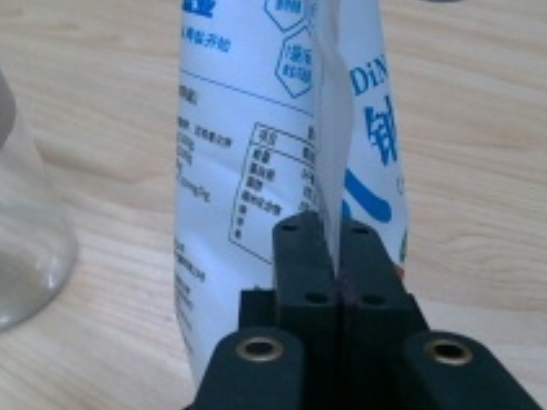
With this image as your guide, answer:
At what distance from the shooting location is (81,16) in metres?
0.40

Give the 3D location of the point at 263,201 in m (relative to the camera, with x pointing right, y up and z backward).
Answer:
(-0.003, 0.001, -0.139)

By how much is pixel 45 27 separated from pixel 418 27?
0.825 ft

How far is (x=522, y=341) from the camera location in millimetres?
219

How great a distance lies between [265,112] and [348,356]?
2.72 inches

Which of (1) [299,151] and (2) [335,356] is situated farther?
(1) [299,151]

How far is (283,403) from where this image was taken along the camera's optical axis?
6.2 centimetres

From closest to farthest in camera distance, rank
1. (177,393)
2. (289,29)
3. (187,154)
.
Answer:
1. (289,29)
2. (187,154)
3. (177,393)

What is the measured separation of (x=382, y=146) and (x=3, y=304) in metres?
0.17

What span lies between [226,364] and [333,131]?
47mm

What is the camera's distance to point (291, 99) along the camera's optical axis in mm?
127

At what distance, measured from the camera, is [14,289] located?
0.725 ft

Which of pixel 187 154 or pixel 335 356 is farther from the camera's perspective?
pixel 187 154

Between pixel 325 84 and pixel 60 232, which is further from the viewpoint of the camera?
pixel 60 232

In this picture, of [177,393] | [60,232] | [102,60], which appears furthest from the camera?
[102,60]

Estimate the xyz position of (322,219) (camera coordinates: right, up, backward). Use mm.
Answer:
(10, -3, -116)

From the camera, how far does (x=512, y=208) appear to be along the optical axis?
0.27m

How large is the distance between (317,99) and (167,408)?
0.470 feet

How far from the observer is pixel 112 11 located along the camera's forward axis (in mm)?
403

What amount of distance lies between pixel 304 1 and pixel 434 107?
0.22 metres

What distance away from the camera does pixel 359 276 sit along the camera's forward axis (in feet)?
0.29

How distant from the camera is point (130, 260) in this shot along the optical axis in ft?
0.83

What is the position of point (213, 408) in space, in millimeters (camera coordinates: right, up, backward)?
(-7, -22, -61)
